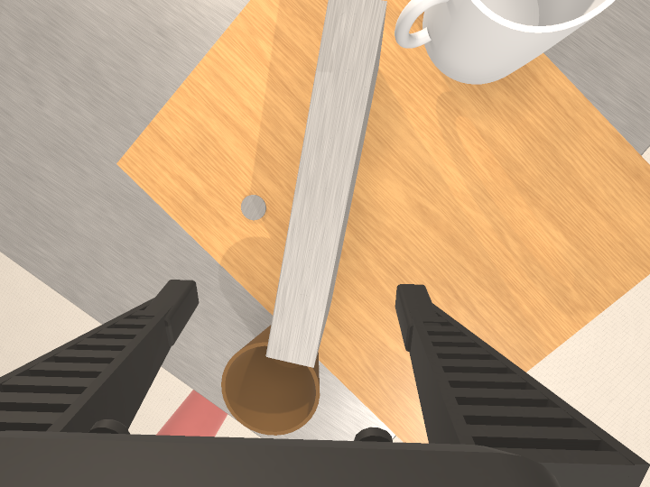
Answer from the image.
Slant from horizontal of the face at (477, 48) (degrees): 90 deg
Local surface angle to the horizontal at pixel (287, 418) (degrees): 82 deg
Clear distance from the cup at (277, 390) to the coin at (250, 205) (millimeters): 96 mm
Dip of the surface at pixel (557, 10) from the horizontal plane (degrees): 88 deg
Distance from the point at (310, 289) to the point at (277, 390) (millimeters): 151 mm
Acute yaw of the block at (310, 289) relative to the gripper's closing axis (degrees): 80 deg
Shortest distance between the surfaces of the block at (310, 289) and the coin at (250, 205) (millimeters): 44 mm
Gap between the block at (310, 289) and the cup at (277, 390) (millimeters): 8 mm
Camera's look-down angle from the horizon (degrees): 79 deg
